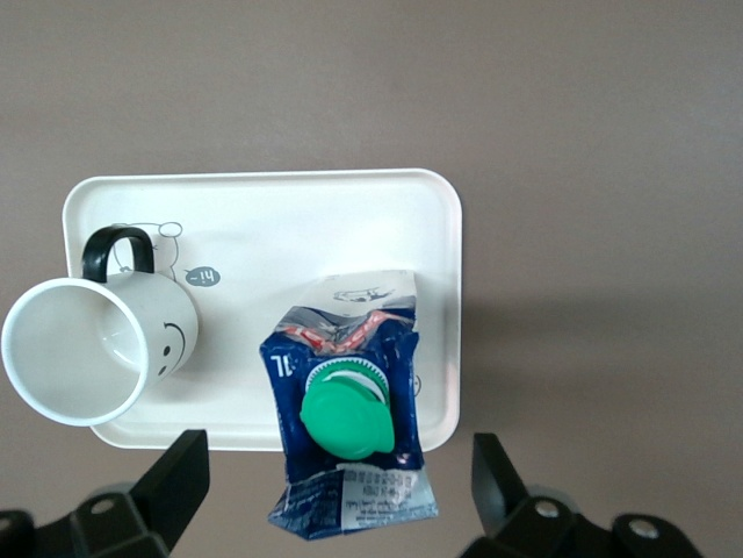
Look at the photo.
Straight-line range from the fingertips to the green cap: 12 mm.
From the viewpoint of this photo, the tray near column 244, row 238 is 351 mm away.
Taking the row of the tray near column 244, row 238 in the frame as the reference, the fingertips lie below it.
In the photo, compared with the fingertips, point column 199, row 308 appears higher.
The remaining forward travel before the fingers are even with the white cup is 174 mm.
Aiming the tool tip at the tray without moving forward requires 89 mm left and 70 mm up.
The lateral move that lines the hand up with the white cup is 201 mm left.
